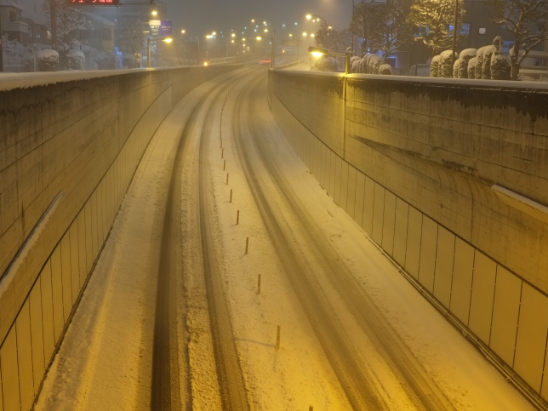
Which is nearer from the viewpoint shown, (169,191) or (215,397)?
(215,397)

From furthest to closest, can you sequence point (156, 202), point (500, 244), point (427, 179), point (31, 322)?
1. point (156, 202)
2. point (427, 179)
3. point (500, 244)
4. point (31, 322)

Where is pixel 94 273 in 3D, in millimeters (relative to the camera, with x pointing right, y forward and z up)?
(-6437, 21946, -2441)

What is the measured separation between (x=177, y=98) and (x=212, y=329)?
58546 mm

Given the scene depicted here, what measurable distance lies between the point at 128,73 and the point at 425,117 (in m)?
19.7

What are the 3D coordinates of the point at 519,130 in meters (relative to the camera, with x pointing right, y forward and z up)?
(5.96, 15.28, 1.83)

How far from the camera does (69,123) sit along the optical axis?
18573 mm

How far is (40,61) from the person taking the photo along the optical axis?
39.9 metres

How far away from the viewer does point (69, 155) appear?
18410 millimetres

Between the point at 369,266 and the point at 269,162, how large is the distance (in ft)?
72.4

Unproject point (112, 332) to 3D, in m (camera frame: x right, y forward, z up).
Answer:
(-4.69, 17.84, -3.68)

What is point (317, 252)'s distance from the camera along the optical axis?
1016 inches

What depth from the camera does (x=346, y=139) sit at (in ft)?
104

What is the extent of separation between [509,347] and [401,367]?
2.80m

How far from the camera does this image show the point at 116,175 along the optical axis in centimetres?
2978

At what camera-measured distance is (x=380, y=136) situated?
2621 cm

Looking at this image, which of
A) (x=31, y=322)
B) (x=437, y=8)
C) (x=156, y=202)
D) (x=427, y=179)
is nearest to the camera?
(x=31, y=322)

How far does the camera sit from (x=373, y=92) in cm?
2759

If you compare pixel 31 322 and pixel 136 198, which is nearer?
pixel 31 322

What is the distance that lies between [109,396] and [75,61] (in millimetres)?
60791

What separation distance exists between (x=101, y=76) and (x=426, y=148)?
13.9 m

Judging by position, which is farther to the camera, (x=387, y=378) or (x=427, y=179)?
(x=427, y=179)

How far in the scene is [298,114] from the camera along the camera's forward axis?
48.5 meters
